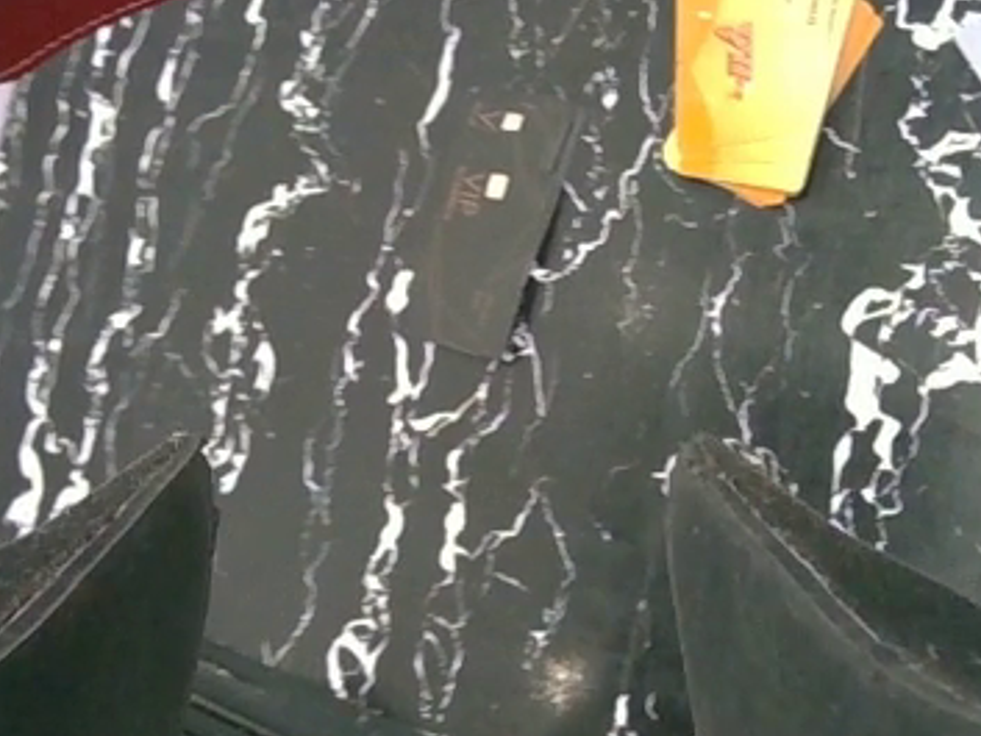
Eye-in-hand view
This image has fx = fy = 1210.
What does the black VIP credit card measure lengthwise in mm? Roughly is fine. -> 117 millimetres
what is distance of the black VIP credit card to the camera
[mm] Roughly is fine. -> 544 millimetres
